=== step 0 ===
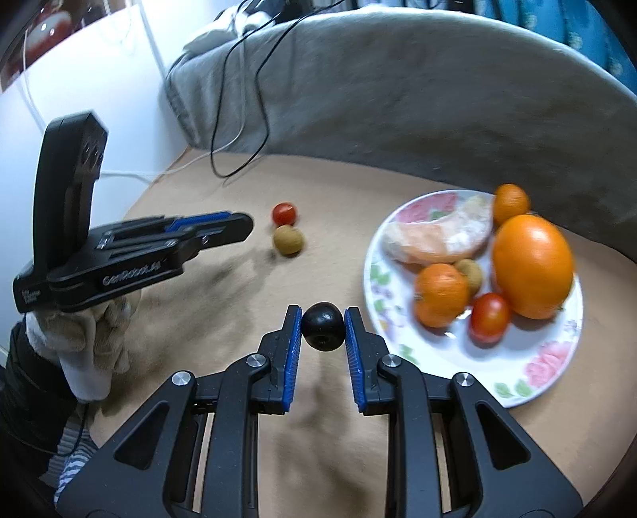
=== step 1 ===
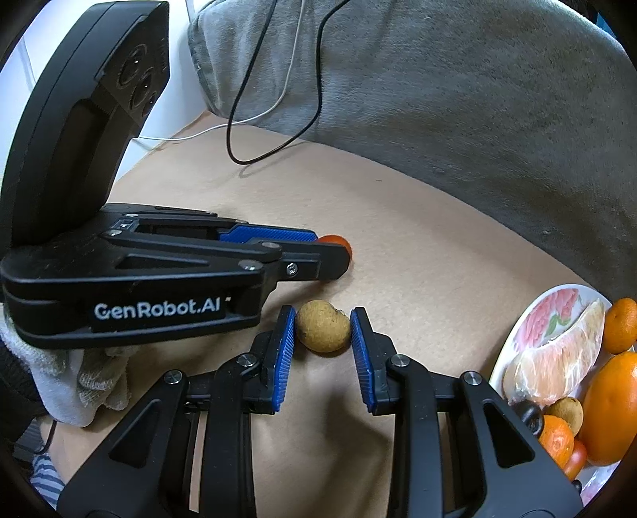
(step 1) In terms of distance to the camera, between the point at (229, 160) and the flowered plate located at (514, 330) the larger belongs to the point at (229, 160).
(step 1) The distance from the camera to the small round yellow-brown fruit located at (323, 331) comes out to 11cm.
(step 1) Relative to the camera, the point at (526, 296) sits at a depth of 12cm.
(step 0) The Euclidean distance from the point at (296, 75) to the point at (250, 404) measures 29cm.
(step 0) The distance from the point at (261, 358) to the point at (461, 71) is 25cm.
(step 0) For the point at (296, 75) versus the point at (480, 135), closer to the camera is the point at (480, 135).
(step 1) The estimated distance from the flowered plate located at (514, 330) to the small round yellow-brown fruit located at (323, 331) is 9cm.
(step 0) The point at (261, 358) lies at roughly 8cm from the camera.
